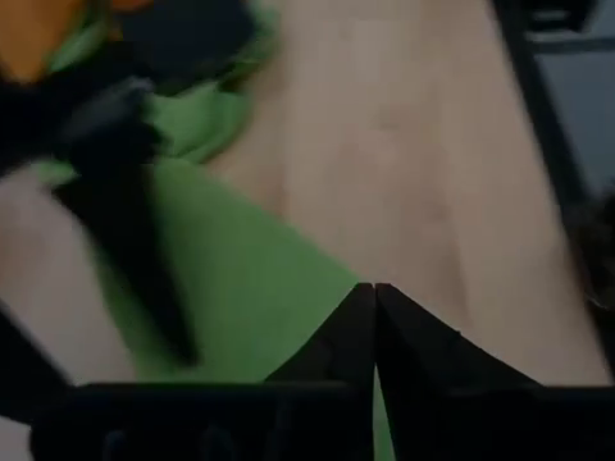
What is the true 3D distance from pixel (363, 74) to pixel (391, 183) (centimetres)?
Just about 9.2 centimetres.
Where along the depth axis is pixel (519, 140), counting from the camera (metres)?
I'd estimate 0.245 metres.
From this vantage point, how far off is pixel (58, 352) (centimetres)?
About 22.4 centimetres.
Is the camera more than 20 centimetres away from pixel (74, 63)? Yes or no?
No.
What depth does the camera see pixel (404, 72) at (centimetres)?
I'd say 28.2 centimetres.
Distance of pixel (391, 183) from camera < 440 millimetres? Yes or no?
Yes.
